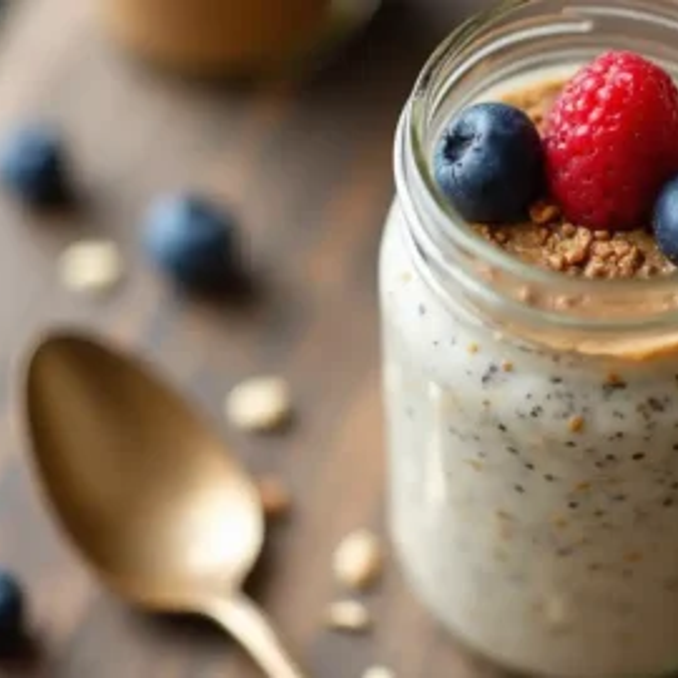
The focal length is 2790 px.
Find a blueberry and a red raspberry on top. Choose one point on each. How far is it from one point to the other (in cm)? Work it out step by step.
Blueberry: pixel (490, 164), depth ≈ 38.6 cm
Red raspberry on top: pixel (618, 141), depth ≈ 38.8 cm
Gap across the image ≈ 1.8 cm
Depth gap = 38.8 - 38.6 = 0.2 cm
Distance = √(gap across the image² + depth gap²) = √(1.8² + 0.2²) = 1.8 cm
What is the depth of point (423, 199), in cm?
38.3
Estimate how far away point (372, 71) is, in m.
0.52
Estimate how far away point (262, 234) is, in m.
0.50
